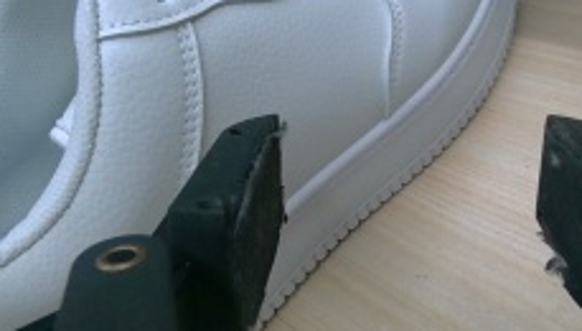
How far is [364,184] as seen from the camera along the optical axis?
18.2 cm

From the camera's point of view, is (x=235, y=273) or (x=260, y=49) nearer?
(x=235, y=273)

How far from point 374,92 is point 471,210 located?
51 millimetres

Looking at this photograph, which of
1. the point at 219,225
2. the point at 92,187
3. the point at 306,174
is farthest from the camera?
the point at 306,174

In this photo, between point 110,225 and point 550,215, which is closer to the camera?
point 550,215

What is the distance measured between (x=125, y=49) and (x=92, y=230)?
0.041 metres

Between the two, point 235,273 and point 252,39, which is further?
point 252,39

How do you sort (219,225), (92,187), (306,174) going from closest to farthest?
(219,225)
(92,187)
(306,174)

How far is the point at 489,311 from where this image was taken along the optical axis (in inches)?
6.18

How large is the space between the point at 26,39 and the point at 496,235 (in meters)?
0.154

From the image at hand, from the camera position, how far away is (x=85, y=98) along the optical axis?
127 mm

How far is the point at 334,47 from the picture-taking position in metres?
0.161

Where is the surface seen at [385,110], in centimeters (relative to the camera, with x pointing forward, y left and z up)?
(17.5, -3.0, 1.8)

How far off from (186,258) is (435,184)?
0.438ft

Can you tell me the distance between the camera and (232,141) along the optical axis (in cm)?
9.5

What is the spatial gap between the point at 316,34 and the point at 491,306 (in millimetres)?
94

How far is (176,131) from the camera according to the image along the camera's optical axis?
0.134 meters

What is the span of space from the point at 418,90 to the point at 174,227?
0.125m

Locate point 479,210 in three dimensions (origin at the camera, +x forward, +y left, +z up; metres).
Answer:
(0.178, -0.062, -0.015)

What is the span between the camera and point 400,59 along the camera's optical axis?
174 millimetres

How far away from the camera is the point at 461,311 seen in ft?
0.526

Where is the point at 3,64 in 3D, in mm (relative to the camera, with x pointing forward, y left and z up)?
(171, 83, 30)

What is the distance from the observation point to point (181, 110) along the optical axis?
0.134 metres
